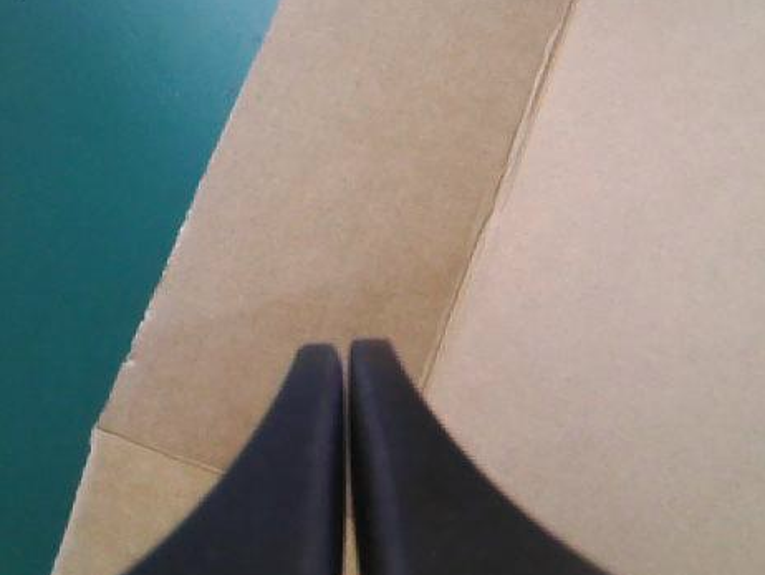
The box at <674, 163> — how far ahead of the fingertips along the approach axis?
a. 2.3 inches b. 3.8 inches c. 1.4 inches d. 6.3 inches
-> d.
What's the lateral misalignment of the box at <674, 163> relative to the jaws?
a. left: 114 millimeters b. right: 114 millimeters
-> b.
